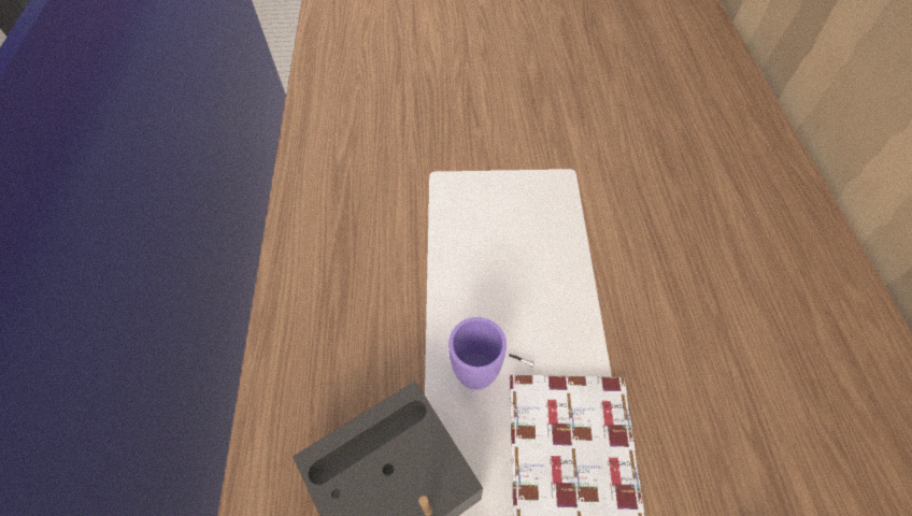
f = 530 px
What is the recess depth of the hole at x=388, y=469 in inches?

approx. 0.6 in

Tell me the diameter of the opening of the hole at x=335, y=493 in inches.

approx. 0.3 in

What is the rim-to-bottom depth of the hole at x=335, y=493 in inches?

approx. 0.2 in

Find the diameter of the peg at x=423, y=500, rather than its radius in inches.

approx. 0.3 in

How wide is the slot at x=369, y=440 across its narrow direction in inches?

approx. 0.9 in

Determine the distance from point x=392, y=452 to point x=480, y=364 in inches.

approx. 6.4 in

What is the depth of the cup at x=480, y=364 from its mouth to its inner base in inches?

approx. 3.1 in

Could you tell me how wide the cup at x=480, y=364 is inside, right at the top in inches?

approx. 2.1 in

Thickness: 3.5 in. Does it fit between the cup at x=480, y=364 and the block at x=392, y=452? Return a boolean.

false

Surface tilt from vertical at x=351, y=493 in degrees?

approx. 90 deg

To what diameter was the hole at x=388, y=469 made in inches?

approx. 0.4 in

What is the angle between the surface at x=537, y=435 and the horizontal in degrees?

approx. 0 deg

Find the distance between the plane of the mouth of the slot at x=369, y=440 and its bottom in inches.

approx. 0.7 in

